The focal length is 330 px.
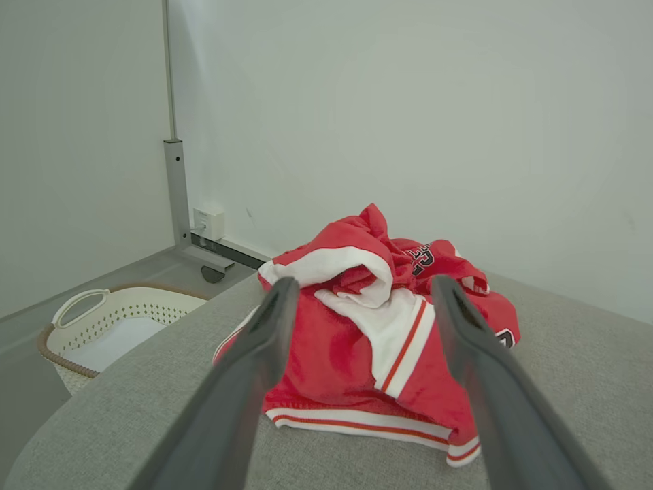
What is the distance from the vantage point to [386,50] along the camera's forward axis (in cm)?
67.8

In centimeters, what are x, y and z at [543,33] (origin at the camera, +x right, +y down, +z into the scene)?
(37.3, -36.8, 54.3)

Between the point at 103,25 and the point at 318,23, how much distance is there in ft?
1.389

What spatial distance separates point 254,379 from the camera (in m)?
0.074

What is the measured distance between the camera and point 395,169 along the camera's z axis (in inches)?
29.45

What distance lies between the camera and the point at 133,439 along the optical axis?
20.8cm

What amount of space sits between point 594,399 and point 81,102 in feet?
3.083

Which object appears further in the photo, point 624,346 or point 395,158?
point 395,158

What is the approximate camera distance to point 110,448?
8.07 inches

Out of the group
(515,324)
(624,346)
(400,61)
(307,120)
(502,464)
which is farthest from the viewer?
(307,120)

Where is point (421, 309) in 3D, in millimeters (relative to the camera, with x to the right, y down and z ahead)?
(66, 45, 222)

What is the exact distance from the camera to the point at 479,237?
2.290 feet

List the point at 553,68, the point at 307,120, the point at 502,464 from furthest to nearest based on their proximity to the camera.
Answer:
the point at 307,120
the point at 553,68
the point at 502,464

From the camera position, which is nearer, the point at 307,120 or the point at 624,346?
the point at 624,346

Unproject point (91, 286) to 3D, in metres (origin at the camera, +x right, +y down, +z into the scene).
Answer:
(-0.596, 0.106, 0.887)

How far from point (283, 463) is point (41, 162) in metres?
0.775

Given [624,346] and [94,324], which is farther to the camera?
[94,324]

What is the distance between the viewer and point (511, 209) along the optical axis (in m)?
0.650

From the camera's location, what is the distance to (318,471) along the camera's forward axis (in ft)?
0.629

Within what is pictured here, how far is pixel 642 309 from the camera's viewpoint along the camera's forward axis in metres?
0.582

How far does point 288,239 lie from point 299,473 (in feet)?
2.611

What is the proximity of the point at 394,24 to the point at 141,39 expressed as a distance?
1.764ft

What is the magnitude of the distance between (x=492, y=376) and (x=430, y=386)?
0.146 m
